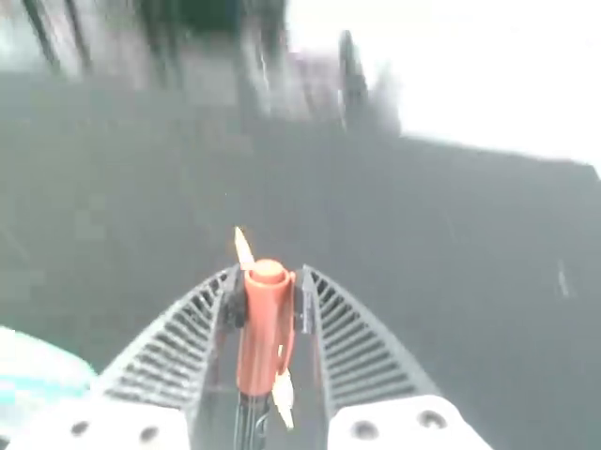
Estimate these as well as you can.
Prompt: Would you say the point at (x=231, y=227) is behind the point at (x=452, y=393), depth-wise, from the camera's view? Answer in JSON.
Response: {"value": true}

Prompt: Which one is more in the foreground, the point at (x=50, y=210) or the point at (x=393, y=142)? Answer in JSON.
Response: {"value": "point at (x=50, y=210)"}

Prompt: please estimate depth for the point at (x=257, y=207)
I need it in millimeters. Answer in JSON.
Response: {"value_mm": 441}

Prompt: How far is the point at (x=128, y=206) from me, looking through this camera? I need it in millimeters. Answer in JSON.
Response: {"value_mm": 419}

